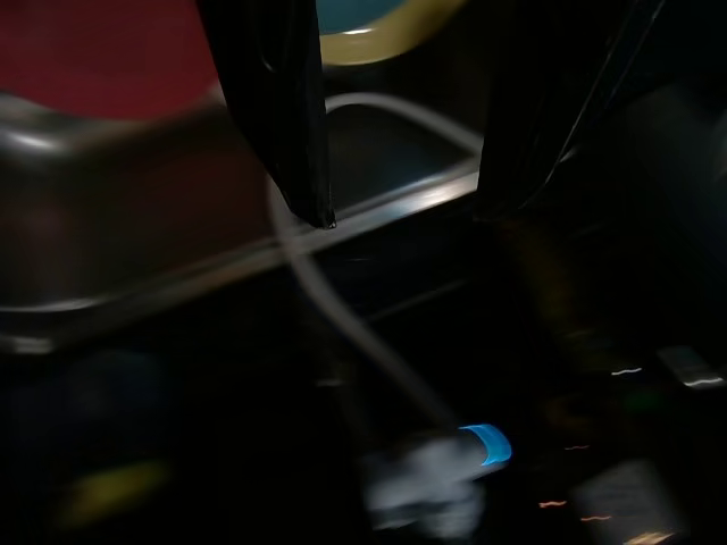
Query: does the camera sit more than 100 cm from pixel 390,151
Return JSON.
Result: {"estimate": false}
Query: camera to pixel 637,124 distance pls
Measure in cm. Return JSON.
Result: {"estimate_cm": 40.0}
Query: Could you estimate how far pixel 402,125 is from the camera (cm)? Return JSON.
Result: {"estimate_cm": 47.0}
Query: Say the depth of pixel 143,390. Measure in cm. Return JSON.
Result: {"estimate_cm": 46.2}
